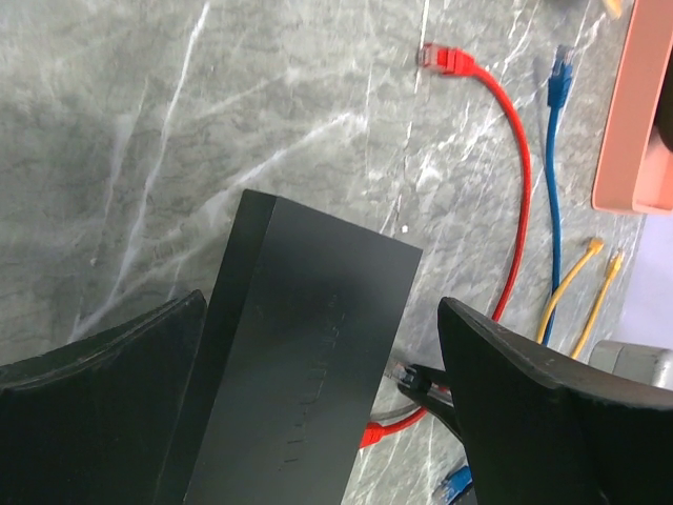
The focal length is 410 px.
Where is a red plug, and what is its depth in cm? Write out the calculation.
Location: (443, 60)
Opposite edges: (444, 73), (449, 48)
Apparent size = sqrt((449 - 444)**2 + (73 - 48)**2) = 25 px
True size ~ 1.3 cm
Depth = focal length * true size / apparent size = 410 * 1.3 / 25 = 21.3 cm
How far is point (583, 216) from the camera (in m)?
0.443
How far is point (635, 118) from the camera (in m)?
0.409
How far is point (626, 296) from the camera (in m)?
0.664
